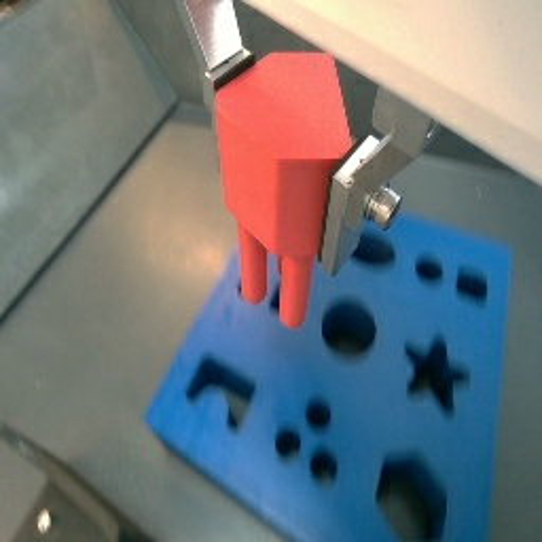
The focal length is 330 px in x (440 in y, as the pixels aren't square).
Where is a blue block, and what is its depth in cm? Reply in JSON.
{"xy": [375, 418], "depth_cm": 23.0}
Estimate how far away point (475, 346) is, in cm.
24.5
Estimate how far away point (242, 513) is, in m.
0.258
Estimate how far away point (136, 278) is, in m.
0.390
